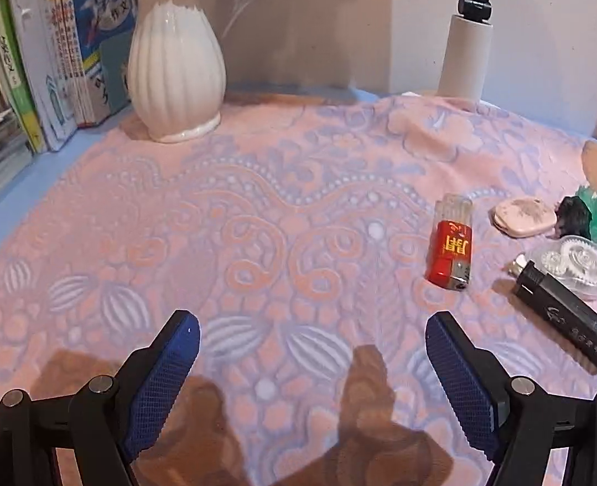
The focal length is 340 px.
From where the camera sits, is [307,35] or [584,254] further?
[307,35]

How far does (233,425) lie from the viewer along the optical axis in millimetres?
120

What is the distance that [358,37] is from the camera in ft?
1.160

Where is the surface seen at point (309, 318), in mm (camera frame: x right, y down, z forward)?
(5, 36, 157)

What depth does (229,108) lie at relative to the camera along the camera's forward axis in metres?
0.319

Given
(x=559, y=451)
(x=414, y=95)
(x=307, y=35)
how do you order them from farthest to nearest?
(x=307, y=35) → (x=414, y=95) → (x=559, y=451)

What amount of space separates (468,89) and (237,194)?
0.259 meters

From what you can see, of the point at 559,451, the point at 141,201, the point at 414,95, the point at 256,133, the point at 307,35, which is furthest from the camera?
the point at 307,35

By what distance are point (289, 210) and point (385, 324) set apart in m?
0.095

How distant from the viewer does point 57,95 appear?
292 mm

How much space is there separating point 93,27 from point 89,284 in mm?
318

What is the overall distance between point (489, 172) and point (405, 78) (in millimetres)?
208

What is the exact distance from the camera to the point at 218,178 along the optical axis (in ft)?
0.776

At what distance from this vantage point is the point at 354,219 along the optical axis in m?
0.207

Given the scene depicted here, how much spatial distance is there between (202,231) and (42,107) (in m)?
0.277

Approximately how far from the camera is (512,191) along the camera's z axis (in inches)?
8.82

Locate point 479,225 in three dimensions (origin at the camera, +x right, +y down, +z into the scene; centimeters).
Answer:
(11.9, -1.0, 20.1)

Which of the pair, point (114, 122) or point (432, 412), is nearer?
point (432, 412)

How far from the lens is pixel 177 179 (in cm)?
23.7

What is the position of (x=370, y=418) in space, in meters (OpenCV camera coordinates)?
(0.028, 0.071, 0.122)

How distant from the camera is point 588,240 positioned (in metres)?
0.167

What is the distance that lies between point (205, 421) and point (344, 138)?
0.237 meters

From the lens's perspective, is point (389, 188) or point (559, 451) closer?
point (559, 451)
